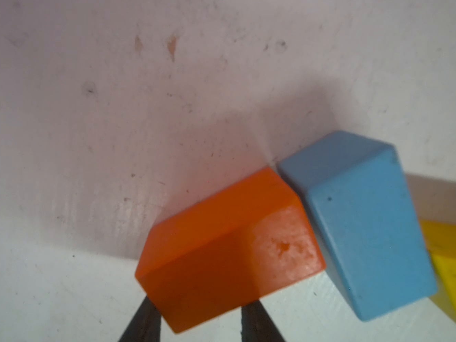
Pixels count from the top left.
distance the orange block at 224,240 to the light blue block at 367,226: 4.6cm
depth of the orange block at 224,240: 7.4cm
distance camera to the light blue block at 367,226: 7.3cm
